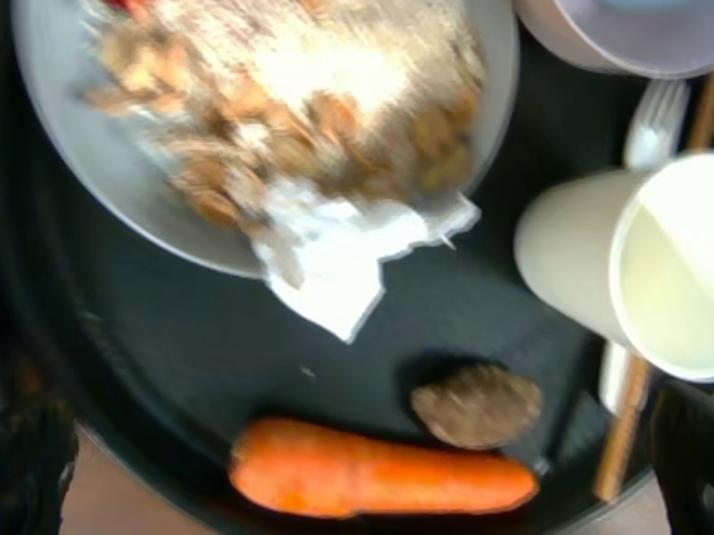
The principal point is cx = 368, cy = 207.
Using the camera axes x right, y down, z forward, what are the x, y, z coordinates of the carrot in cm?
(-2.1, 9.9, 22.2)
